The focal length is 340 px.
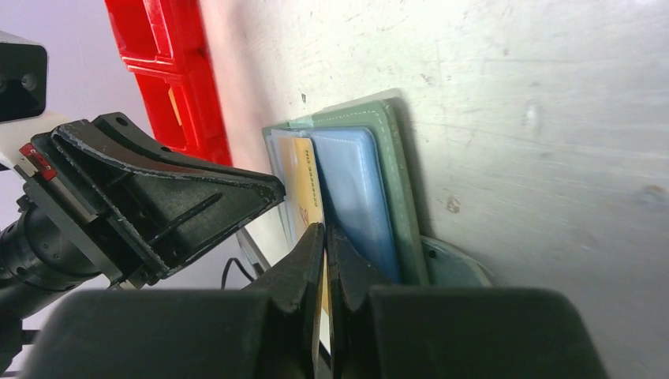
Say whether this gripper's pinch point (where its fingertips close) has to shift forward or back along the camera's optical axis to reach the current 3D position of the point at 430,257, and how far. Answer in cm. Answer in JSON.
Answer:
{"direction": "back", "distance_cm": 4.8}

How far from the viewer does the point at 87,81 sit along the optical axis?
0.582 metres

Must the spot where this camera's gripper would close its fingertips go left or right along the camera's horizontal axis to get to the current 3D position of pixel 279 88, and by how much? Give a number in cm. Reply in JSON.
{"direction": "left", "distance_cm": 2.5}

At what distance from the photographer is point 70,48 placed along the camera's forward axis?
1.851 feet

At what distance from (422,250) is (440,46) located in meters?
0.057

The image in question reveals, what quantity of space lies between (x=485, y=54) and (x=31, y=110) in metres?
0.247

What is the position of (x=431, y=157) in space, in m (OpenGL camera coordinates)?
(0.026, 0.008, -0.091)

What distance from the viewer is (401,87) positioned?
0.093m

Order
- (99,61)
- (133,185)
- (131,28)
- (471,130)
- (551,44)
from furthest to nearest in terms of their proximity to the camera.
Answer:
(99,61)
(131,28)
(133,185)
(471,130)
(551,44)

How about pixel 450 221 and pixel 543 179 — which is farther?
pixel 450 221

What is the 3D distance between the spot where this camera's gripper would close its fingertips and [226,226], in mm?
85

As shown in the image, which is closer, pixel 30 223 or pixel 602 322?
pixel 602 322

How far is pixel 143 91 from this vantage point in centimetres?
48.7

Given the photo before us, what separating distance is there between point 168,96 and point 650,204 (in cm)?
54.5

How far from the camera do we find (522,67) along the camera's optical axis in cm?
6.0

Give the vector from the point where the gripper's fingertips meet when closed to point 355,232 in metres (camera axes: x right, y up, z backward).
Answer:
(0.012, 0.002, 0.023)

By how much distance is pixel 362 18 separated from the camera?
0.322ft

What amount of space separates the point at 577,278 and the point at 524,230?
13mm

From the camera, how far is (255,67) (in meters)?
0.217

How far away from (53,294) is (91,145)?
0.371 ft

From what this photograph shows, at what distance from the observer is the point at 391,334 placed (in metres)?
0.031

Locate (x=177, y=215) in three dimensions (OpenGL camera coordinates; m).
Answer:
(-0.093, -0.016, -0.204)

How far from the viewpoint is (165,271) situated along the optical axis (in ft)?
0.654

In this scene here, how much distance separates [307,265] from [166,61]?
32.3 centimetres

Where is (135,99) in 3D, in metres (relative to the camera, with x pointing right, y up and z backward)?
(-0.357, 0.163, -0.617)

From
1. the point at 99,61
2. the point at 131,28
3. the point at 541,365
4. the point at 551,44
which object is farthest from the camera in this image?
the point at 99,61
